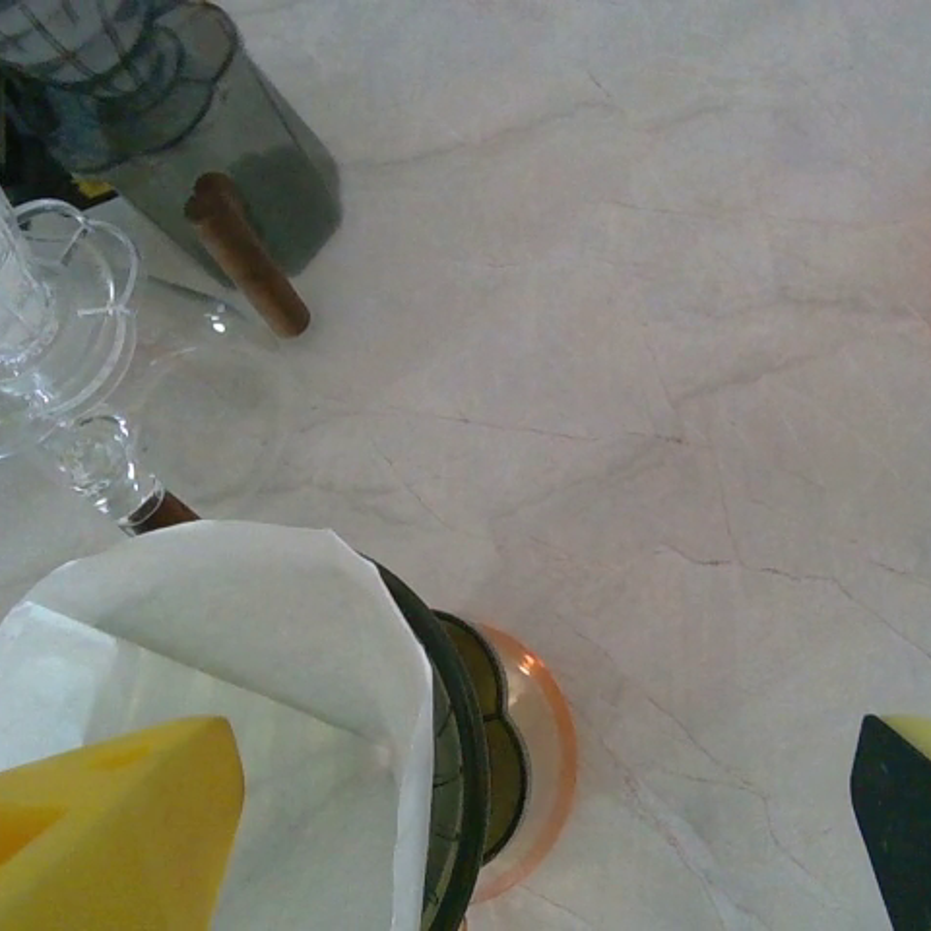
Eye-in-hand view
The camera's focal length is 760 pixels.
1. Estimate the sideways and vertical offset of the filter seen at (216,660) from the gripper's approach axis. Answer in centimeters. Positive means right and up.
(-7.6, -4.5)
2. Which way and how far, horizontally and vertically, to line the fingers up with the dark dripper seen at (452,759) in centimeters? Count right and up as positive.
(-1.8, -4.7)
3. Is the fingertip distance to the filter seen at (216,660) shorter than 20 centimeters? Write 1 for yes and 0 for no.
1
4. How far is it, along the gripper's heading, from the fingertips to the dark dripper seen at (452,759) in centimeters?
4.3
